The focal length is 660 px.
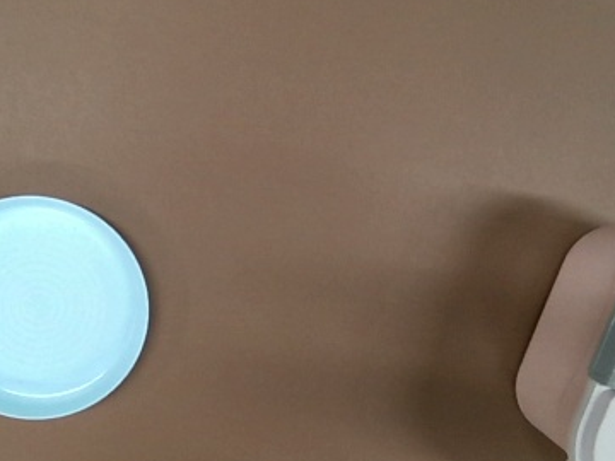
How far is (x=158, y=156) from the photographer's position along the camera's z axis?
547 millimetres

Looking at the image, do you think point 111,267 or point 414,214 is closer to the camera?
point 111,267

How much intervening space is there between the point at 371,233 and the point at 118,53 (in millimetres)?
260

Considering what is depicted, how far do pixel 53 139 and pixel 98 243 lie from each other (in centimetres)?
9.2

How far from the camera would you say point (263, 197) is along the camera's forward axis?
56.7 cm

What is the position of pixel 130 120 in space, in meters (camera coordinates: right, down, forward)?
(-0.146, -0.090, 0.541)

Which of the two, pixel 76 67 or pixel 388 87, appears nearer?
pixel 76 67

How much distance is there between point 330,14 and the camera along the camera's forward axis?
56.6 cm

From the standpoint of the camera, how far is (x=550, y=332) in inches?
22.83

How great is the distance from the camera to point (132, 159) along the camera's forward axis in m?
0.543

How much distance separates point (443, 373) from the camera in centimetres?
61.0

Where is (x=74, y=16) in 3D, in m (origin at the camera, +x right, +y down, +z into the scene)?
(-0.187, -0.171, 0.526)

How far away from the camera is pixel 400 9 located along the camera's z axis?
1.893 feet

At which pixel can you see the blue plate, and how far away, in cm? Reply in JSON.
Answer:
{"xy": [33, 306], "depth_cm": 53.2}

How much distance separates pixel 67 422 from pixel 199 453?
0.118m

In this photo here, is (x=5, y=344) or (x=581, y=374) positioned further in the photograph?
(x=5, y=344)

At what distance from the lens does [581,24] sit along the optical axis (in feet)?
1.996
